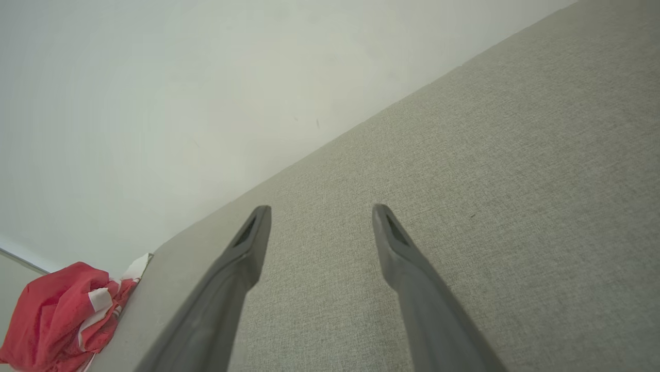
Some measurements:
When the point at (209, 302) and the point at (78, 332) are compared by camera distance, the farther is the point at (78, 332).
The picture puts the point at (586, 91) at a depth of 7.8 inches.
With the point at (459, 183) set to zero depth, the point at (336, 20) sits at 9.4 inches.
Looking through the camera, the point at (274, 51) is about 18.7 inches away.
Between the point at (586, 91) and the point at (125, 329), the distance is 25.3 inches.
